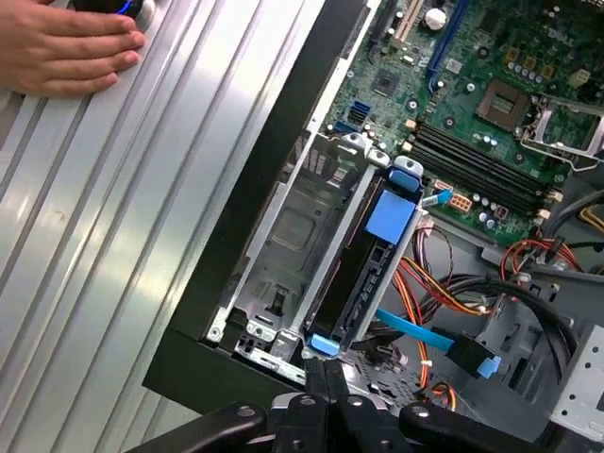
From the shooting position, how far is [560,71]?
35.4 cm

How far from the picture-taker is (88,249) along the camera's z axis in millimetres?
375

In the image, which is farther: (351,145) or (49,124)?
(49,124)

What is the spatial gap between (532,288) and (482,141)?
143mm

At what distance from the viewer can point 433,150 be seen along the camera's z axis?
35.1cm

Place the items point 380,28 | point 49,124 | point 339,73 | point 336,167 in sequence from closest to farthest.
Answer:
point 339,73
point 336,167
point 380,28
point 49,124

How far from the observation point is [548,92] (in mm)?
355

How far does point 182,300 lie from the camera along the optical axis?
19.9cm

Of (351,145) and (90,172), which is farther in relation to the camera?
(90,172)

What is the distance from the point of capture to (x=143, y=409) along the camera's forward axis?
0.376 metres

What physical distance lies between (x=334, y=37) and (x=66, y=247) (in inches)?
13.12

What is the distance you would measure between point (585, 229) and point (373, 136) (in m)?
0.233

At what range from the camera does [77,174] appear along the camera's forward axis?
37.4 cm

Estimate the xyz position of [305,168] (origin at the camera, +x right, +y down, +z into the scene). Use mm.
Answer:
(3, -59, 352)

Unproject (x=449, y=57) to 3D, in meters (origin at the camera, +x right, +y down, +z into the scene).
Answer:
(0.142, -0.168, 0.356)

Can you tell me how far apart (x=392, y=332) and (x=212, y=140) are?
0.816 ft

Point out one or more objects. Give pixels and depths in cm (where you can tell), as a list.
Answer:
- flat blue cable (415, 331)
- disk (363, 283): 22.0 cm
- metal drive cage (293, 226): 37.0 cm

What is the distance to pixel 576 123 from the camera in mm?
355
